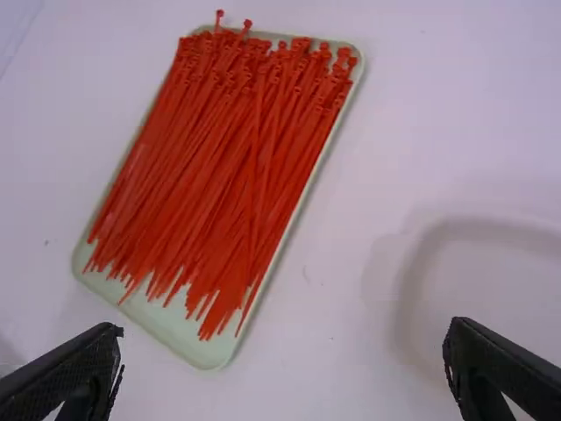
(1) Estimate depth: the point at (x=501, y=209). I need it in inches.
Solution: About 11.3 in.
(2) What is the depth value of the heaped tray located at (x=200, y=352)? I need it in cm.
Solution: 34.8 cm, roughly.
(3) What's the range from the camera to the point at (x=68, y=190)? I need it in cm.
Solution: About 49.1 cm from the camera.
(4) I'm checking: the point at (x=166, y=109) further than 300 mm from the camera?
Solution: Yes
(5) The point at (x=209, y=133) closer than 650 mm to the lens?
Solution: Yes
